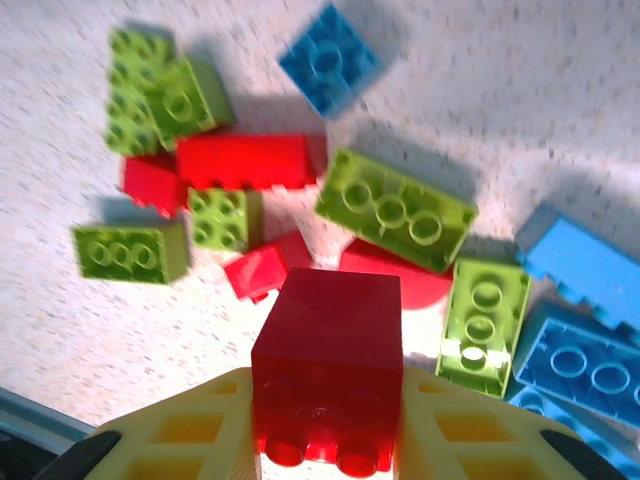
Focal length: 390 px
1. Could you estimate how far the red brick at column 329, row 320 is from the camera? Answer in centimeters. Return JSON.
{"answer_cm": 8.8}
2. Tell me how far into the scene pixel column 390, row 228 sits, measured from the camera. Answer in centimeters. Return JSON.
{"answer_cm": 17.1}
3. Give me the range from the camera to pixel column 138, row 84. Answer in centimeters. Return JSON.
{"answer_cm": 20.0}
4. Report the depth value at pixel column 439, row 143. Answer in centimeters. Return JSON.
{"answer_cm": 17.3}
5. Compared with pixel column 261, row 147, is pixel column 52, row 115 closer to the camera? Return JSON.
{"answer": false}
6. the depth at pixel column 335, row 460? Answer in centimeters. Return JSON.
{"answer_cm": 8.1}
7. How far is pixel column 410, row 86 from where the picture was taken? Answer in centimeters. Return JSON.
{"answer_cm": 17.1}
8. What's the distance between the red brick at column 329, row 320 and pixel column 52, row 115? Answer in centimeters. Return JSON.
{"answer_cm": 24.2}
